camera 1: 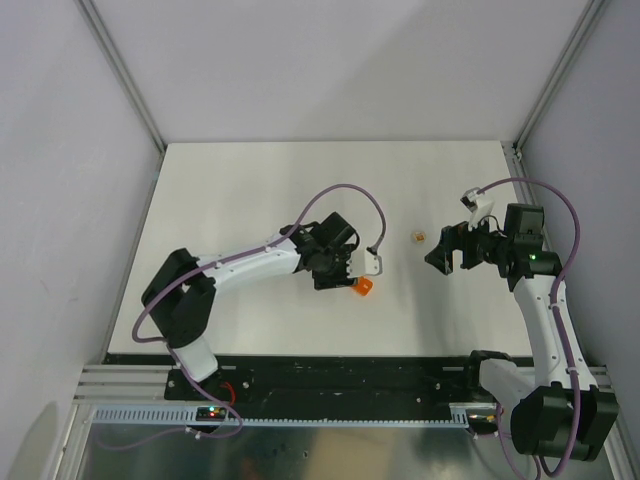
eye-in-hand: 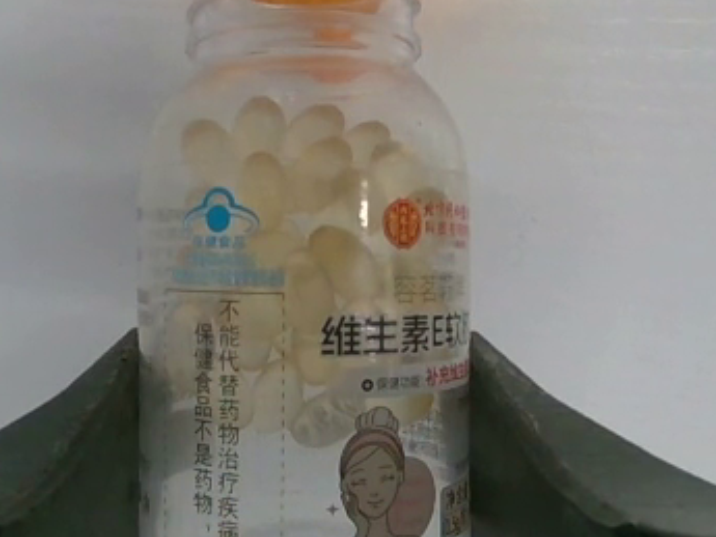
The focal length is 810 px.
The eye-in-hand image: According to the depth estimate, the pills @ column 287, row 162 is 0.106 metres from the camera.
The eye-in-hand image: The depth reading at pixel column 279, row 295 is 0.105 metres.
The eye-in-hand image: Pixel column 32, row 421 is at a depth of 0.102 metres.
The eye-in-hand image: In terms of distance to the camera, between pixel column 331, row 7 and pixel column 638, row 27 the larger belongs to pixel column 638, row 27.
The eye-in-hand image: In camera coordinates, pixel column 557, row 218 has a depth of 0.193 metres.
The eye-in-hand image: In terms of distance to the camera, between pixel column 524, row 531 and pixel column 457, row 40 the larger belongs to pixel column 457, row 40.
